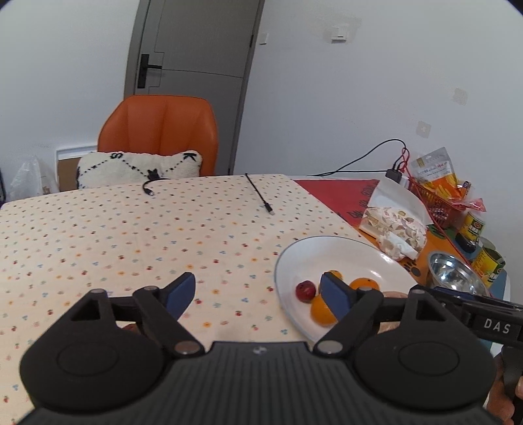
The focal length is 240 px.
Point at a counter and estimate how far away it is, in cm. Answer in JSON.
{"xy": [131, 229], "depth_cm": 33.2}
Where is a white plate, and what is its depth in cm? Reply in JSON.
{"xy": [343, 252], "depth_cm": 33.5}
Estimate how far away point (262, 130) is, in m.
1.540
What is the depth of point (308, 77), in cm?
111.7
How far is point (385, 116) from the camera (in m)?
0.810
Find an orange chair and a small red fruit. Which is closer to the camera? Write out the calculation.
Orange chair: at (160, 134), depth ≈ 84.6 cm
Small red fruit: at (306, 290), depth ≈ 26.0 cm
Comparison: 26.0 < 84.6
Closer to the camera: small red fruit
